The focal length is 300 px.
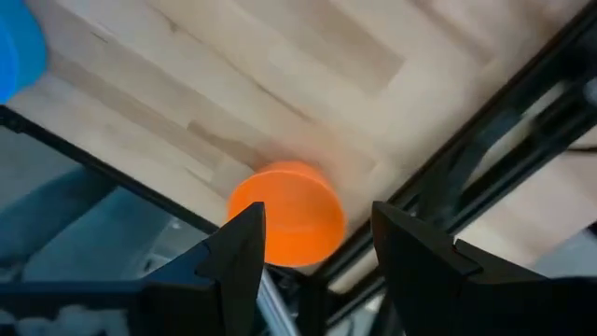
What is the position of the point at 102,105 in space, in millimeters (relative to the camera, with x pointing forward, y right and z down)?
(311, -202, -64)

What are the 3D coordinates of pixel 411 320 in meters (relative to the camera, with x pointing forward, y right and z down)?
(0.080, 0.030, 0.041)

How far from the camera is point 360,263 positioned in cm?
35.0

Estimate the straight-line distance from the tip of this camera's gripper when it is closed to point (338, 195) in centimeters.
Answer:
22.0

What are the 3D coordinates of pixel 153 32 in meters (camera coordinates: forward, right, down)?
(0.269, -0.129, -0.120)

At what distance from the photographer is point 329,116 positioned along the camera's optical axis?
0.937 ft

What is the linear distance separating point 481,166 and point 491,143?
0.027m

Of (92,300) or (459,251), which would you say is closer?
(92,300)

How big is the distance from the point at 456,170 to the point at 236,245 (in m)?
0.239

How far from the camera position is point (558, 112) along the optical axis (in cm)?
24.3

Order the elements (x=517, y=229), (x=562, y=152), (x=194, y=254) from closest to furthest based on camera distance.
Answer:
(x=194, y=254) → (x=562, y=152) → (x=517, y=229)

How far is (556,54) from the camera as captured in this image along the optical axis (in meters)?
0.227

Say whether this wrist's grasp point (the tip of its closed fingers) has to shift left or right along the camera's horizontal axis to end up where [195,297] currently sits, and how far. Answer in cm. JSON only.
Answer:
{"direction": "left", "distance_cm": 2.6}

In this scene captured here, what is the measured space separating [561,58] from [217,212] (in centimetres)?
35.0

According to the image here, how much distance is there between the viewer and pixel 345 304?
36.0 cm

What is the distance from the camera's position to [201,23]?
0.855 feet

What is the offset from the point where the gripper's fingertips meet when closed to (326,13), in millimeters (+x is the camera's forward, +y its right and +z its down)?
(136, 13, -142)

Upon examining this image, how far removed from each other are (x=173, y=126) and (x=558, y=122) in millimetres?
349

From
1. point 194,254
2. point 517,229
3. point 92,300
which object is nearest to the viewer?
point 92,300

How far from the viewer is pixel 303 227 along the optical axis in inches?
13.19

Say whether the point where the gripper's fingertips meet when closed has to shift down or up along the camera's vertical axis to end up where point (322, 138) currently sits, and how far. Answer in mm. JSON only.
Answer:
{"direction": "up", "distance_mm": 46}

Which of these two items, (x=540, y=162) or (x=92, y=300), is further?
(x=540, y=162)

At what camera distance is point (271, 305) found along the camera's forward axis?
328mm

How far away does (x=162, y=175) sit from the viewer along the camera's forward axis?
0.344 m

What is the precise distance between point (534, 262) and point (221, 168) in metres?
0.359

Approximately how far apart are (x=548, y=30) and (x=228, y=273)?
29.4 centimetres

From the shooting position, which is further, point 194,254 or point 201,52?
point 201,52
